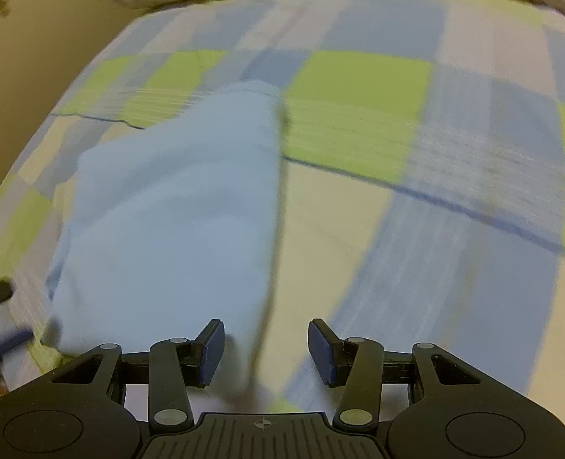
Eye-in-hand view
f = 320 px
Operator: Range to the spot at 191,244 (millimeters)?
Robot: Somewhere near 222 mm.
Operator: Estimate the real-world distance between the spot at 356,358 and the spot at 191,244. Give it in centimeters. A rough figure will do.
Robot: The distance is about 17 cm.
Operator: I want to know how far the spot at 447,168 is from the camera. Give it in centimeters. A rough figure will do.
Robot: The camera is 22 cm from the spot at 447,168.
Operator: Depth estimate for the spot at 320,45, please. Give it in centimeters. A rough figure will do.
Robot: Depth: 34 cm.
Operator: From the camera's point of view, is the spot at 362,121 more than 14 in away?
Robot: No
